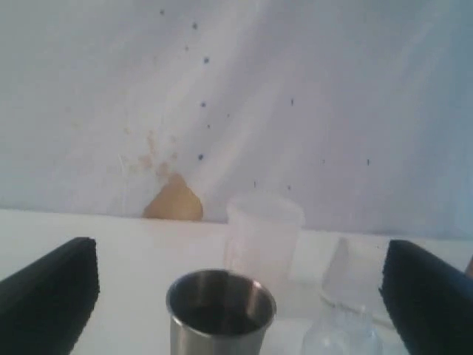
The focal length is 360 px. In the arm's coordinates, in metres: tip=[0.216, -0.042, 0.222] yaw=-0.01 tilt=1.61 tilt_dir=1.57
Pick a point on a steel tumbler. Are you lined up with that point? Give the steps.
Steel tumbler: pixel (220, 314)
Where the gripper would land if it went straight down: below the image
Offset right in the image: about 0.013 m
Offset up in the image: about 0.163 m
Image right, in the arm's axes = (cos(yaw), sin(yaw)) = (cos(-0.01), sin(-0.01)) = (1.000, -0.010)
Image up, in the arm's axes = (-sin(yaw), cos(yaw)) = (0.010, 1.000)
Move = offset right * image right + offset up * image up = 0.013 * (1.000, -0.010) + 0.163 * (0.010, 1.000) = (0.015, 0.163) m
Goal = tip + move = (0.216, -0.042) + (0.015, 0.163) = (0.231, 0.121) m
Length of the move = sqrt(0.015^2 + 0.163^2) = 0.164 m
Lined up (within 0.02 m)? 0.164 >= 0.02, so no
